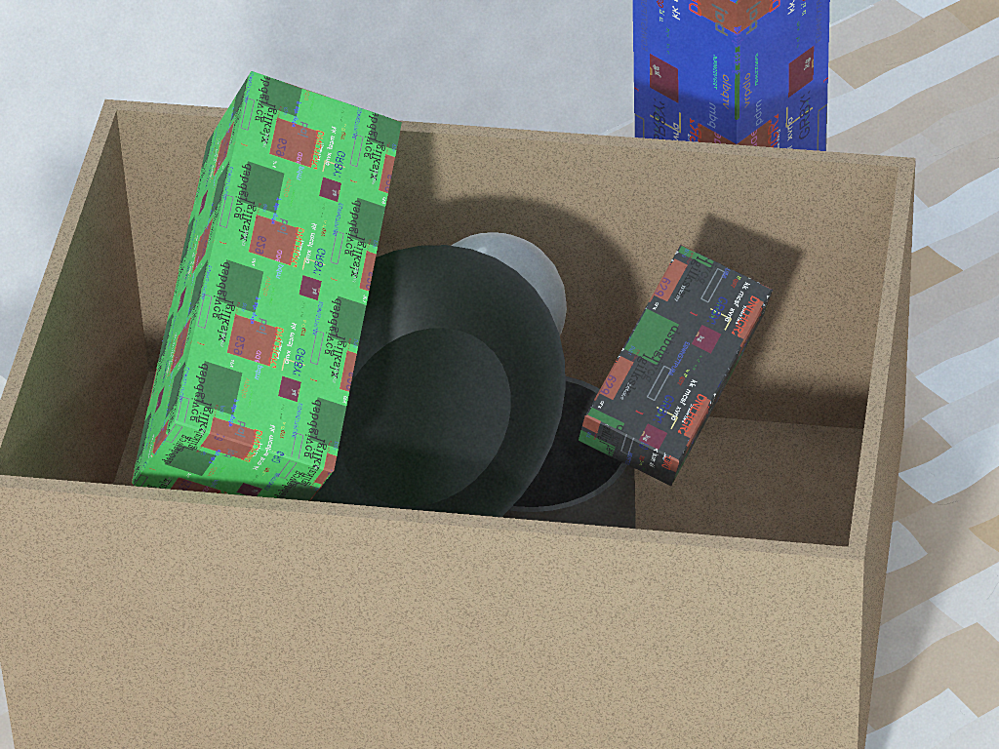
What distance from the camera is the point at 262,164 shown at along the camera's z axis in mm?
1852

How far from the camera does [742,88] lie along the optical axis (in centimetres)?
201.8

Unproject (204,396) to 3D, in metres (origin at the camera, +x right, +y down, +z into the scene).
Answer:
(-0.124, 0.009, 1.791)

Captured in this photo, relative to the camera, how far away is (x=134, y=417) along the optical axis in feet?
6.81

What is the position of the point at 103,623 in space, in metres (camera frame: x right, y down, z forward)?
(-0.173, 0.109, 1.852)

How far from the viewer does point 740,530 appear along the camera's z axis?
2004mm

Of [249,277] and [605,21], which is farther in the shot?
[605,21]

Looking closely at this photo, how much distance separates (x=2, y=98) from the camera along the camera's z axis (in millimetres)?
2436

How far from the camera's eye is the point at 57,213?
2513 millimetres

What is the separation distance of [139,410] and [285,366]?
0.924ft

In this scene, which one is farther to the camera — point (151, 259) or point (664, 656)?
point (151, 259)

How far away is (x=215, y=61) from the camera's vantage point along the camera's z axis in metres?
2.52

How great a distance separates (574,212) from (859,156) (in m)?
0.14

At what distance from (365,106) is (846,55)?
0.44 meters

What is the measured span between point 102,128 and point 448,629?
1.042 ft

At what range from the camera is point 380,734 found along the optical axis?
6.147 feet

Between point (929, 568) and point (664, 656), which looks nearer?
point (664, 656)
